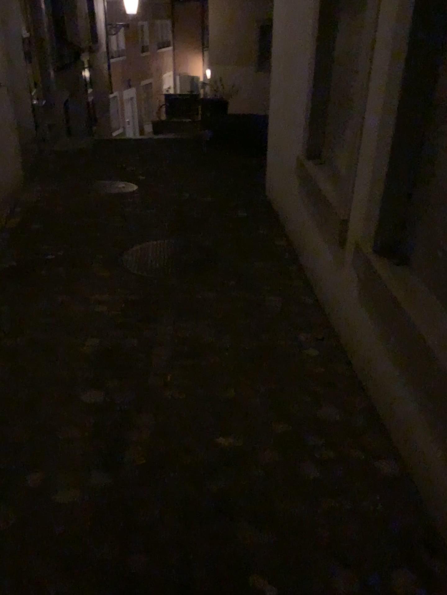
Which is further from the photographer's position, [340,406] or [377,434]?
[340,406]

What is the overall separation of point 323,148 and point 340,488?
6.91ft

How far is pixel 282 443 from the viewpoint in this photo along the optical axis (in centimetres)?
186

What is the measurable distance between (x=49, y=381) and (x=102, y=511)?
80cm

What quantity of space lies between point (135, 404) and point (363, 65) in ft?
5.80

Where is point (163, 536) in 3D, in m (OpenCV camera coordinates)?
(-0.18, 0.75, 1.50)

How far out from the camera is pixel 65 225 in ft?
13.9

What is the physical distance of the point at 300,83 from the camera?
3311mm

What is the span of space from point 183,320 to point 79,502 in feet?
4.21

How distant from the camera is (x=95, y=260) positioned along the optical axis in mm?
3543

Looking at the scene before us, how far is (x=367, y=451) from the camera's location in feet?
5.98

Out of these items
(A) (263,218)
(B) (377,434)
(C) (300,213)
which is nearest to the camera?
(B) (377,434)

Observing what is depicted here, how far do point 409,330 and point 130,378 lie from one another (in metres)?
1.24

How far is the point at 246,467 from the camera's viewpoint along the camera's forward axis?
175 cm

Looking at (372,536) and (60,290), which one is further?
(60,290)

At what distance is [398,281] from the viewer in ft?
5.94

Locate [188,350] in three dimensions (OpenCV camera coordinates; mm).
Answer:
(-170, 300, 2482)

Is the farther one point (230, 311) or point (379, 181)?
point (230, 311)

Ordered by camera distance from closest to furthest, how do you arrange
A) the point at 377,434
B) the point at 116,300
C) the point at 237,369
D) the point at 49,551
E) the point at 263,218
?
the point at 49,551, the point at 377,434, the point at 237,369, the point at 116,300, the point at 263,218

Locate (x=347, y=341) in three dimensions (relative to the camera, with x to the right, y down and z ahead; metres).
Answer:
(0.60, 0.25, 2.41)

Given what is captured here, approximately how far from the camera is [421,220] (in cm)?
178

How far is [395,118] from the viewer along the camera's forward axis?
1.82m

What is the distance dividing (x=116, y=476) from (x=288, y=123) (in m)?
2.96
